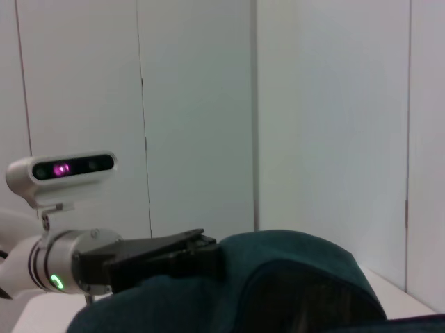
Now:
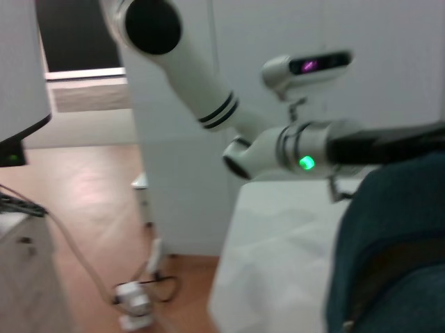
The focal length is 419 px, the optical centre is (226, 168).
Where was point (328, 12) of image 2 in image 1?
[145, 107]
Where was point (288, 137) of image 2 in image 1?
[40, 249]
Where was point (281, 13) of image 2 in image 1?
[99, 105]
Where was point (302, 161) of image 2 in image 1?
[53, 280]
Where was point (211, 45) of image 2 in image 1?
[20, 132]
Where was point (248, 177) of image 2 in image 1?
[8, 297]
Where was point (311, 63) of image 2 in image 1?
[63, 167]
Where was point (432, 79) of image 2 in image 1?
[241, 172]
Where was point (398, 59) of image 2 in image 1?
[211, 153]
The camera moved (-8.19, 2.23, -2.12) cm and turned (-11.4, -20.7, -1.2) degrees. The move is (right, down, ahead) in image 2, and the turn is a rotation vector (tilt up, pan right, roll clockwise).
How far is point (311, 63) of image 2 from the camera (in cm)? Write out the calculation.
In image 1: (63, 167)
Lens distortion: small
Corrected for the turn = (63, 167) rotated by (11.4, 20.7, 1.2) degrees = (222, 83)
Parallax in x = 222 - 311 = -89 px
Pixels from centre = 222 - 226 = -4 px
Depth = (focal length * move right - pixels from centre * move ahead) / parallax = (419 * (-8.19) - (-4) * (-2.12)) / (-89) = (-3431.61 - 8.48) / (-89) = -3440.09 / (-89) = 38.7 cm
